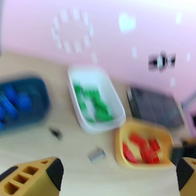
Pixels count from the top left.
- How close are the fingertips to the dark teal container @ column 37, row 96, distance-wise (inches)? Reply in plain English.
- Right now, the dark teal container @ column 37, row 96 is 16.7 inches from the gripper tips.
